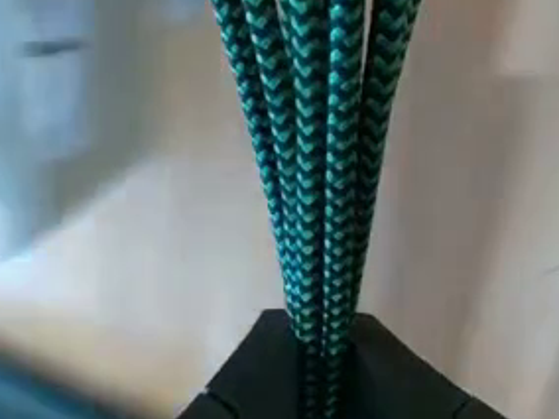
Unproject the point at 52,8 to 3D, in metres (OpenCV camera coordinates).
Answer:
(-0.071, -0.063, 0.200)

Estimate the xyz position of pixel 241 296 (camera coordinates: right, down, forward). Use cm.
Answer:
(-1.8, 4.0, 29.3)

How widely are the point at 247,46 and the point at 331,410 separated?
5.1 cm

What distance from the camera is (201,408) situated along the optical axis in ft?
0.231

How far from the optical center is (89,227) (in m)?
0.319

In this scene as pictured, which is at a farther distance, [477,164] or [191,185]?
[191,185]

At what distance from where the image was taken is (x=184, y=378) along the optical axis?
0.329m

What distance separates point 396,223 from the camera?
0.248 m

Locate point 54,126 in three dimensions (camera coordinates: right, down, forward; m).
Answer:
(-0.075, -0.027, 0.211)

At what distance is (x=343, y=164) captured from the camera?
0.264 ft

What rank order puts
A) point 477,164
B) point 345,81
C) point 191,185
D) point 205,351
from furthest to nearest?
point 205,351
point 191,185
point 477,164
point 345,81

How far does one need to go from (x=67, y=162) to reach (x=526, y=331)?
0.180m

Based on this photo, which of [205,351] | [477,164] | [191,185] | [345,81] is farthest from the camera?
[205,351]

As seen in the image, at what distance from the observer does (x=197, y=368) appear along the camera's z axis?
32.2 cm

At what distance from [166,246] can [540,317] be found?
0.166 metres

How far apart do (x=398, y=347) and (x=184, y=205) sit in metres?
0.209

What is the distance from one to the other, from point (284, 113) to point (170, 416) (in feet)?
0.975

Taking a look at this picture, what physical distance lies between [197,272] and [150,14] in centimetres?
11.6

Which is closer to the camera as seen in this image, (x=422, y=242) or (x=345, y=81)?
(x=345, y=81)

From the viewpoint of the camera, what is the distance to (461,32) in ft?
0.706

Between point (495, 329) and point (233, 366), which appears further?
point (495, 329)

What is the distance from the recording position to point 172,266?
305mm

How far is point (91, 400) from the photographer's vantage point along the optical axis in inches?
14.51
